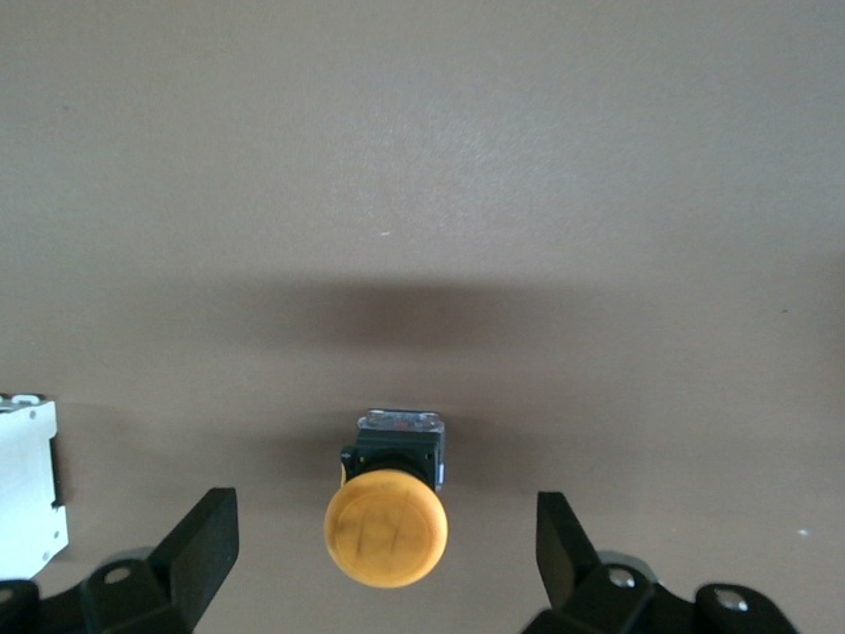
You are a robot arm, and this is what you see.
range to the yellow button at (386,518) from gripper tips: 0.009 meters
